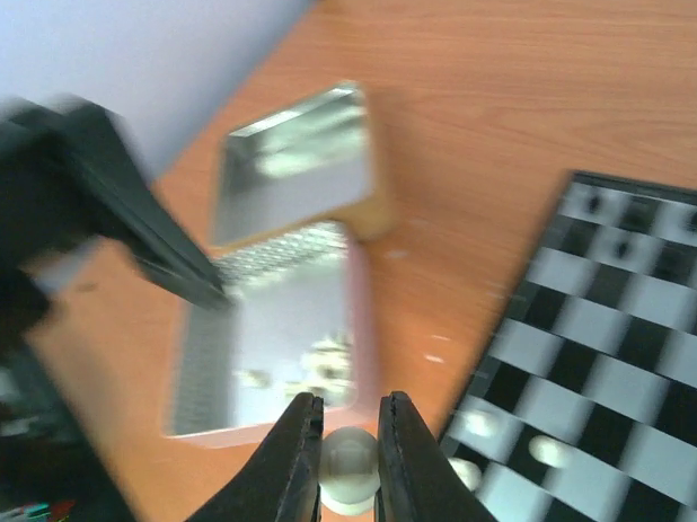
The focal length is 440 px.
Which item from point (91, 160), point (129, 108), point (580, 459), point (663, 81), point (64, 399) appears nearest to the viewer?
point (91, 160)

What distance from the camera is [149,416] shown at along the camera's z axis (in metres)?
0.441

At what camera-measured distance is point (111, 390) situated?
1.579ft

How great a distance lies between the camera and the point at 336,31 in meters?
0.665

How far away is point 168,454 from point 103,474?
79mm

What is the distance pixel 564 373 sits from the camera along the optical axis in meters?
0.293

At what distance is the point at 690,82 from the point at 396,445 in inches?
18.15

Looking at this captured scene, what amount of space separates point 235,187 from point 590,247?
0.386 m

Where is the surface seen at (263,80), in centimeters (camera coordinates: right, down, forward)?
(-13.2, -28.0, 68.1)

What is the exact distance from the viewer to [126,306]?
1.774 ft

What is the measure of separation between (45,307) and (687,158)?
0.437m

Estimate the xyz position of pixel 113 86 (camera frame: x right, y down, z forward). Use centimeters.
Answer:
(-33.5, -24.9, 62.3)

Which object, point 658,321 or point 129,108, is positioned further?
point 129,108

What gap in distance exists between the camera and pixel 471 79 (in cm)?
49.1

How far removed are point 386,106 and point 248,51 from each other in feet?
1.163

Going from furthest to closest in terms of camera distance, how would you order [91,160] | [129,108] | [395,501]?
[129,108]
[91,160]
[395,501]

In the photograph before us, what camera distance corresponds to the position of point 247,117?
64.5cm

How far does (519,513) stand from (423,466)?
0.840ft

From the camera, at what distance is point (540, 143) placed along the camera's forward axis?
41.1cm

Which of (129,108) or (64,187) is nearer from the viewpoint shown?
(64,187)

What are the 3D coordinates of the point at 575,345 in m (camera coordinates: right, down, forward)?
(0.155, 0.058, 0.299)

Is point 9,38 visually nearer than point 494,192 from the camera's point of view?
No

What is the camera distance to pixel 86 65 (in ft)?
1.934
